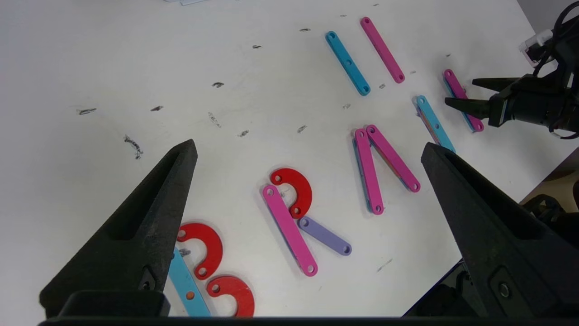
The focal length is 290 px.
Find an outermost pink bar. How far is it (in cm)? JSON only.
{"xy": [382, 145], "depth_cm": 45.3}
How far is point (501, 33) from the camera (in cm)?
62.7
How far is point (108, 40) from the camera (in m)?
0.371
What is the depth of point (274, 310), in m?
0.365
